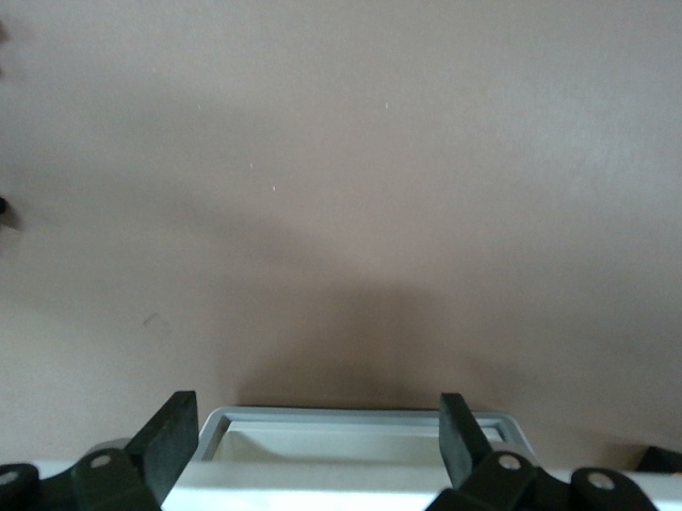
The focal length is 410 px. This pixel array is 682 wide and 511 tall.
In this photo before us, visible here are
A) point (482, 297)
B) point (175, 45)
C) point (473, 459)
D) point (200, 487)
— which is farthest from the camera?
point (482, 297)

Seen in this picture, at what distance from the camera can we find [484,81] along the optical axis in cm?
30.2

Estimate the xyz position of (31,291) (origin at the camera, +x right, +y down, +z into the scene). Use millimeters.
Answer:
(-294, 29, 384)

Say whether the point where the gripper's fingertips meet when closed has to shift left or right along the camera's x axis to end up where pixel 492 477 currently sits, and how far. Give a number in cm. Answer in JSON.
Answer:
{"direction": "right", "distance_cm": 4.6}

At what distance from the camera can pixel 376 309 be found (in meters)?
0.36

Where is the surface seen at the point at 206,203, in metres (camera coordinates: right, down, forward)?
(-0.116, -0.047, 0.345)

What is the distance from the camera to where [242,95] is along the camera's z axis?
31.6 centimetres

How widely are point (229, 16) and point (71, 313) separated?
0.30 meters

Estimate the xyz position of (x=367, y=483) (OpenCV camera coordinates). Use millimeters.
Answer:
(15, 143, 263)

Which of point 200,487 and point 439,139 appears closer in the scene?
point 200,487

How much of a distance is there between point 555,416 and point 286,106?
36.7 cm

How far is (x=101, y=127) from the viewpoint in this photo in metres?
0.33

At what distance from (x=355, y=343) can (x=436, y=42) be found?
25.3 centimetres

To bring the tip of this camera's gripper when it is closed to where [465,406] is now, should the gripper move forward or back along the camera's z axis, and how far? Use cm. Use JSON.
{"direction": "back", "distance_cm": 2.6}

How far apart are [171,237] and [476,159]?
0.26 m

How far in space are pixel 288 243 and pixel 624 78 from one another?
0.28 meters

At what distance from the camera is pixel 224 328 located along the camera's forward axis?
381 mm

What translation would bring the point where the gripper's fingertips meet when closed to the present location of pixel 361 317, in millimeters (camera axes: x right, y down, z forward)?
(26, -11, 204)

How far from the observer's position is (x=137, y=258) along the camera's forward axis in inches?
14.38

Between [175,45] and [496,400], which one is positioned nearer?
[175,45]

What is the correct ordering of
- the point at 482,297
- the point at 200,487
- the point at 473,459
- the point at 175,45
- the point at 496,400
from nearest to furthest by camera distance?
1. the point at 473,459
2. the point at 200,487
3. the point at 175,45
4. the point at 482,297
5. the point at 496,400

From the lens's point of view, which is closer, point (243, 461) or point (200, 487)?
point (200, 487)

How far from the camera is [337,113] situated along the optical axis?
0.32 m

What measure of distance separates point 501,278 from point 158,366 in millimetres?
329

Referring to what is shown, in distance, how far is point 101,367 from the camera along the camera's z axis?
1.326 feet

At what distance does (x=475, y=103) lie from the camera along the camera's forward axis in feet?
1.01

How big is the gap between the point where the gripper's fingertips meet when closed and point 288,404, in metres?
0.25
